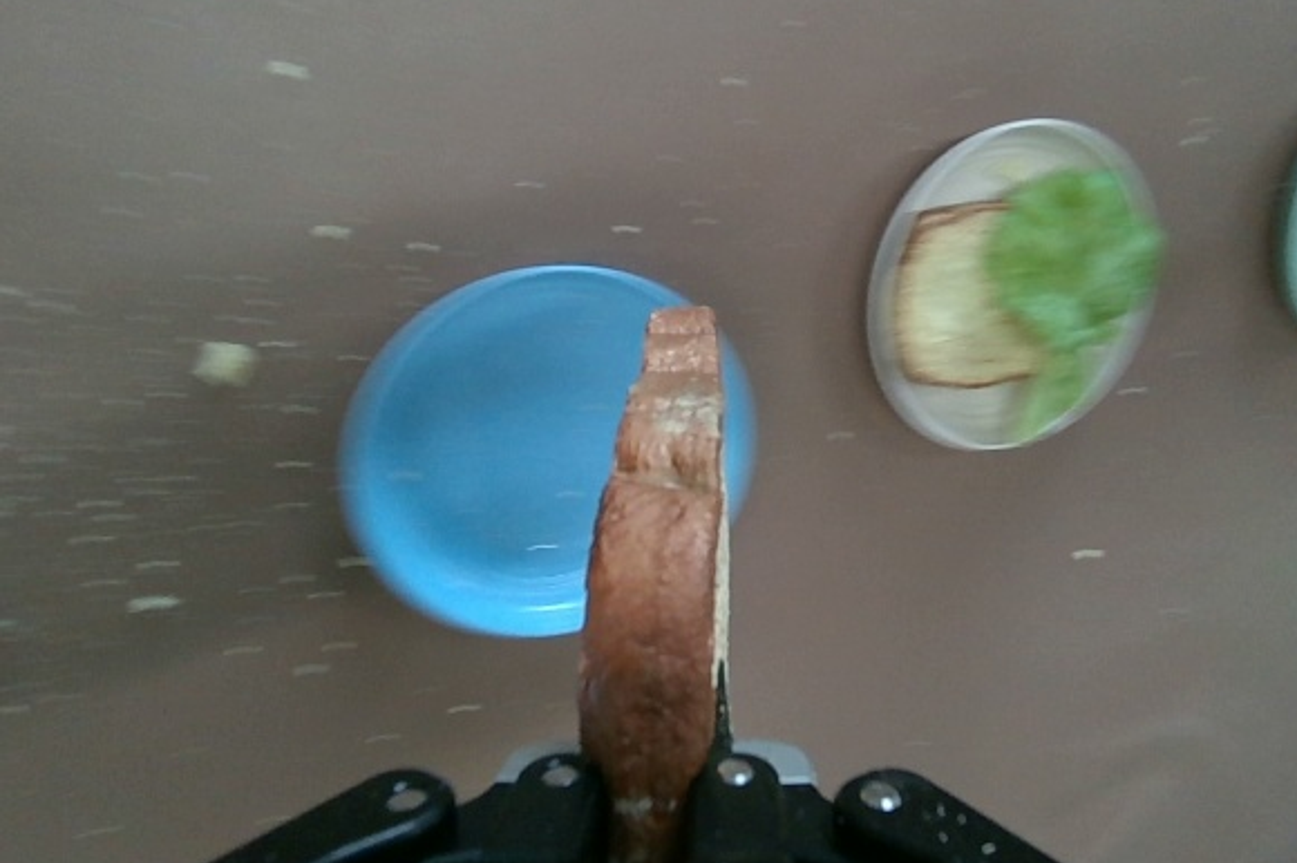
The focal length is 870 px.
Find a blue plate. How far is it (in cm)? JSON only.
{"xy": [484, 414], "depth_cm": 43.2}
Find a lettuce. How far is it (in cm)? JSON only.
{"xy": [1076, 258], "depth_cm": 52.2}
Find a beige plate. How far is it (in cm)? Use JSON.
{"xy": [976, 419], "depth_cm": 54.6}
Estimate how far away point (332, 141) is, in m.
0.379
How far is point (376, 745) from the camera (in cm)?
46.8
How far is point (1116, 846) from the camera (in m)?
0.754
